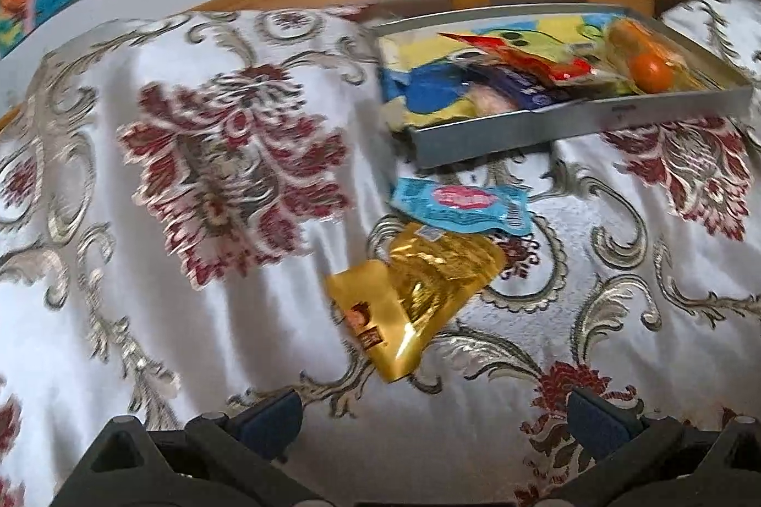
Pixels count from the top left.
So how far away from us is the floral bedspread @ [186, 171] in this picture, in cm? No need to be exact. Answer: Estimated at 19 cm.
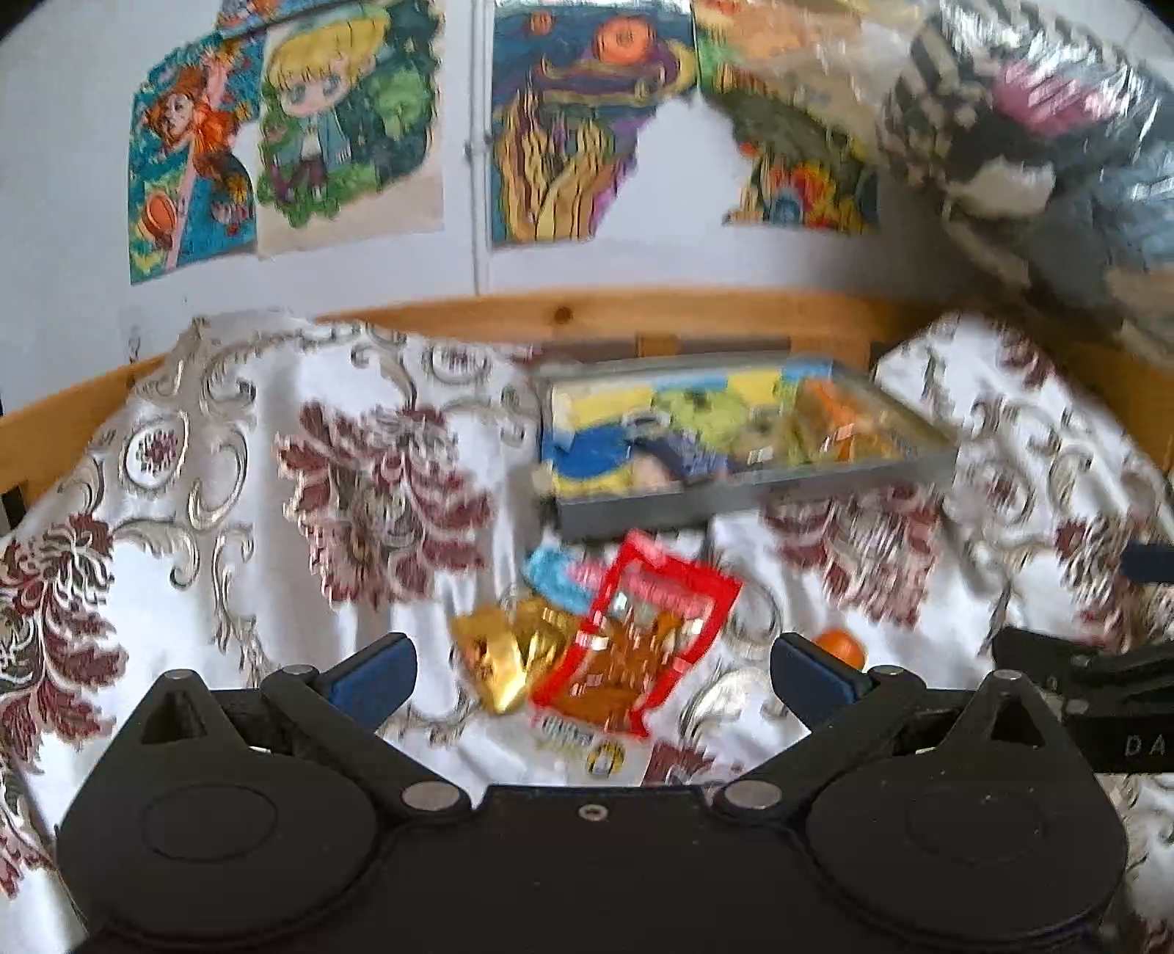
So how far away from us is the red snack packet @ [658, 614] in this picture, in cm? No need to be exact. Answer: Estimated at 32 cm.
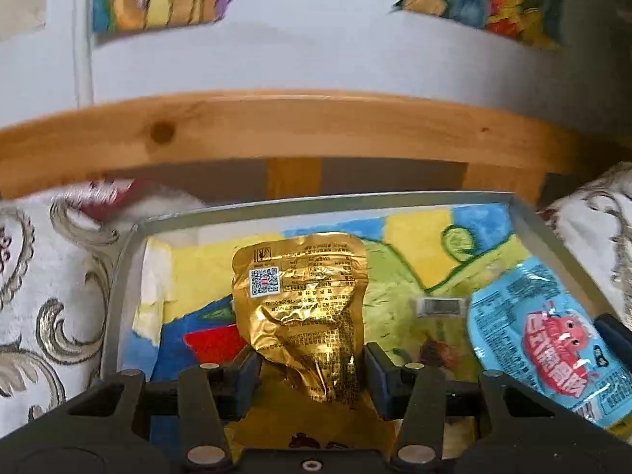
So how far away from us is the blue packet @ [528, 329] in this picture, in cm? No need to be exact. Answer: Estimated at 13 cm.
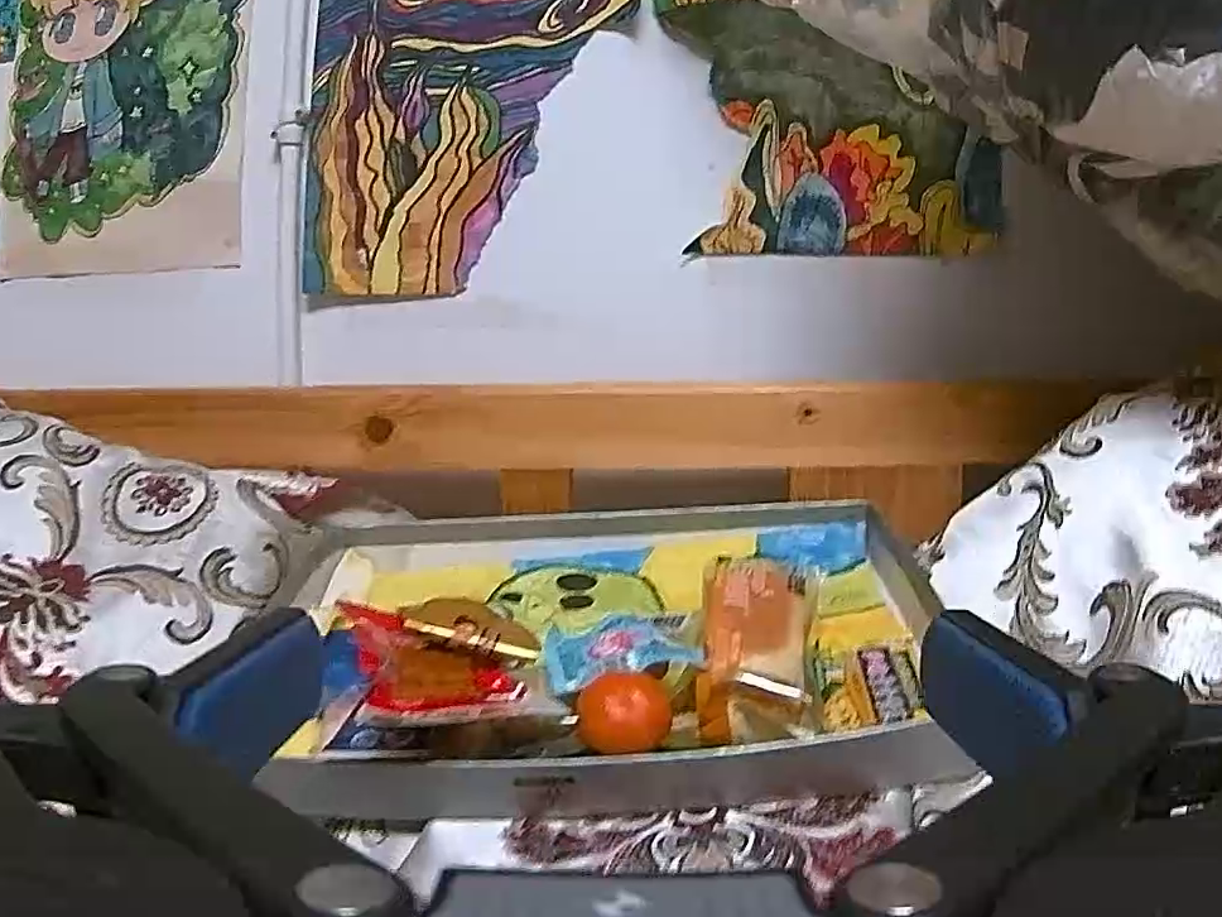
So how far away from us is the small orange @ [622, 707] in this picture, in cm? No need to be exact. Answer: Estimated at 35 cm.
